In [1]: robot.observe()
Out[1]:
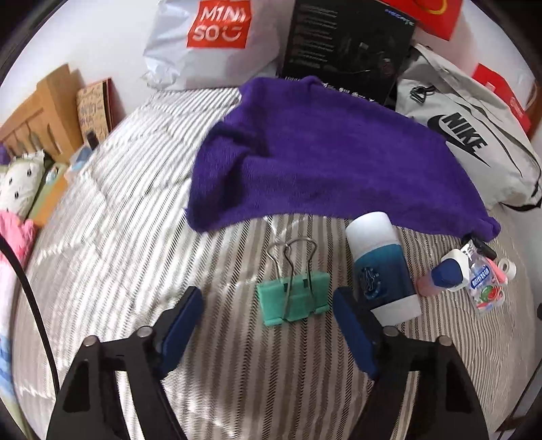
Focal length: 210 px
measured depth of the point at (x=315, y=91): 244 mm
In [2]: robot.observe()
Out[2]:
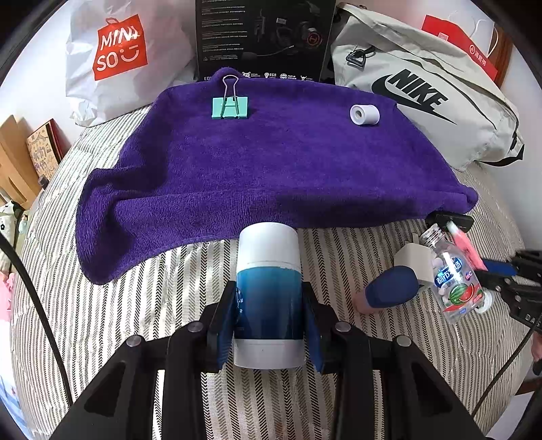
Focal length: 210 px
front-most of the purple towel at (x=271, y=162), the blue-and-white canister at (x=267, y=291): the blue-and-white canister
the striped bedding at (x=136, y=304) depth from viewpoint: 114 mm
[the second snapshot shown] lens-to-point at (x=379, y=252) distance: 145 mm
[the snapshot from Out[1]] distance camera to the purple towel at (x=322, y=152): 199 mm
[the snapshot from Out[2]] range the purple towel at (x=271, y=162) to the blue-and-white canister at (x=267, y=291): 123 mm
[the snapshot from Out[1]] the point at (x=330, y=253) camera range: 144 mm
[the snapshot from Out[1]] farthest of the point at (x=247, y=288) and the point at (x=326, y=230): the point at (x=326, y=230)
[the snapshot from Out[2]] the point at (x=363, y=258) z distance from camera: 142 mm
